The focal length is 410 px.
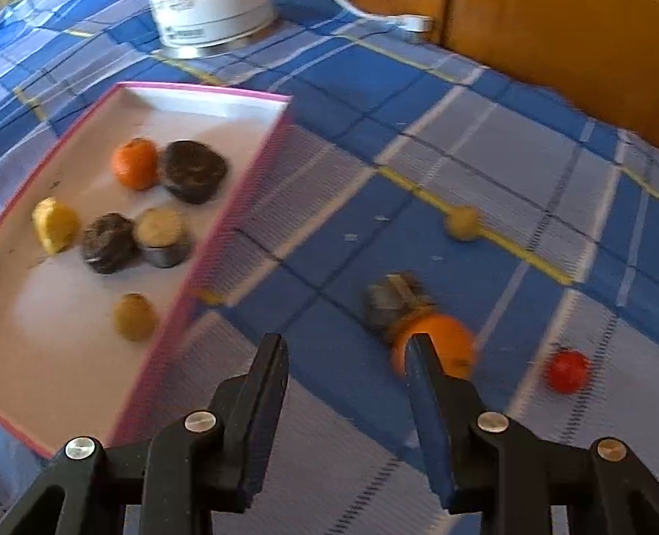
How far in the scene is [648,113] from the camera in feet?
1.041

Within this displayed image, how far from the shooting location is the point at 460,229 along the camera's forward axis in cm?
26.0

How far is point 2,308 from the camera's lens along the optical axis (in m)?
0.233

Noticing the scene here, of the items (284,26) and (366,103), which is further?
(284,26)

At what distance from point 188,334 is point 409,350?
15.9 cm

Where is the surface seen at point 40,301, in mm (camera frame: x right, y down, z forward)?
(-206, 28, 238)

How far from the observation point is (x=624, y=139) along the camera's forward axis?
1.056 ft

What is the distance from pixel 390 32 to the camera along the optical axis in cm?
43.5

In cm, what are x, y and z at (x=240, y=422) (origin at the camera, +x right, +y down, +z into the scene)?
(-1.9, 3.4, 8.3)

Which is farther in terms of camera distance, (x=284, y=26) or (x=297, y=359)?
(x=284, y=26)

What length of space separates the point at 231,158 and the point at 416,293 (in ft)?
0.602

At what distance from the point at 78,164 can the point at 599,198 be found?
1.502 ft

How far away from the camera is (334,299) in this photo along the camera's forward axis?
0.810 ft

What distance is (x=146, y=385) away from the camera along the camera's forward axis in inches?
7.62

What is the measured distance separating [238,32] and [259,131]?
0.184 meters

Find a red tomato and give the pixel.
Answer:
(568, 371)

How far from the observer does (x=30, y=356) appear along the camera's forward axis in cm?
21.5

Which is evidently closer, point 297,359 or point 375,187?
point 297,359
